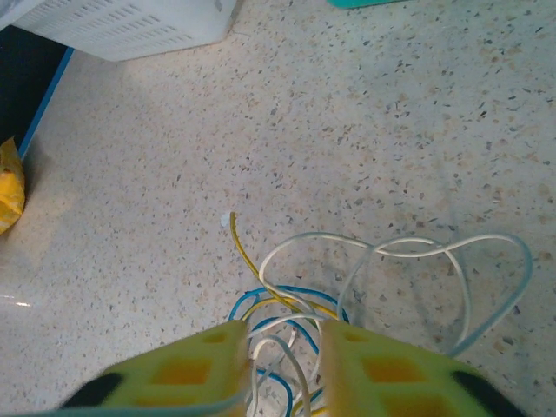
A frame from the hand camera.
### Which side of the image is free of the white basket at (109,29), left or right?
right

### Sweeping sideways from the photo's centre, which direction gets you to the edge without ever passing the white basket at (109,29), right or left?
right

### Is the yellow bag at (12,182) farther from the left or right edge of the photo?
right

